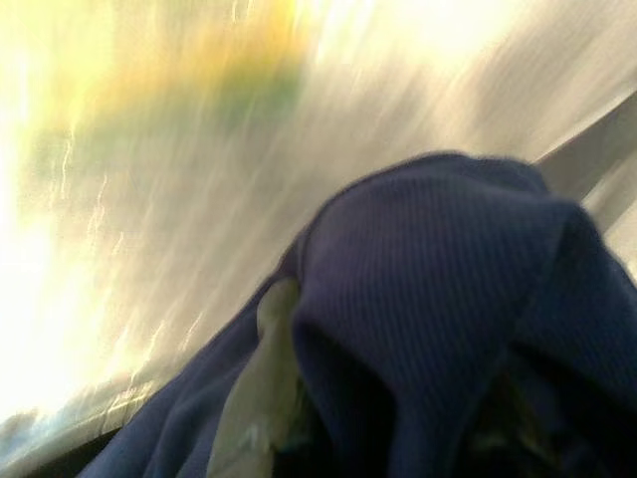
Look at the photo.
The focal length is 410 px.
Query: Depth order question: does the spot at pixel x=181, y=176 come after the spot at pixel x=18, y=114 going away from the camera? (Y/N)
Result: Y
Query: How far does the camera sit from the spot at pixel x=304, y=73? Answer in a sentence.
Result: I'd estimate 99 millimetres.
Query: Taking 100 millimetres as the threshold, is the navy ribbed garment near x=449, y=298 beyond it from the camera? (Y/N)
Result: N
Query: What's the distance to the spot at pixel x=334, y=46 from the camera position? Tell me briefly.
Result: Close to 99 millimetres.
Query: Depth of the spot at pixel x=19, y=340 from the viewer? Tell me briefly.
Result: Maybe 102 millimetres.
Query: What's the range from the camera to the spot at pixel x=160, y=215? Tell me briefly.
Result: About 96 millimetres from the camera.
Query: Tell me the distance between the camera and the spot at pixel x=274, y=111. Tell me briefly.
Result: 100 millimetres.
